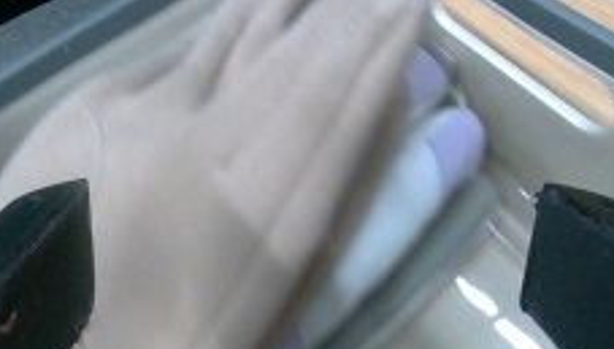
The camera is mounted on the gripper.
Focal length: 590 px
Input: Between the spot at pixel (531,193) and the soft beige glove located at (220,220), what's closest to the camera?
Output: the soft beige glove located at (220,220)
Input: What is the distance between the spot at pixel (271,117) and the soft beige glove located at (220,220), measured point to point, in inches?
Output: 1.3 in
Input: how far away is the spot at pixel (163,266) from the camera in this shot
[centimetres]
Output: 14.3 cm
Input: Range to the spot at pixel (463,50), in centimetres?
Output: 22.6 cm
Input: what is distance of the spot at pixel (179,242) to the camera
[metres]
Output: 0.144 m
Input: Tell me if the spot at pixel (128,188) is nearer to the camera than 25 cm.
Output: yes
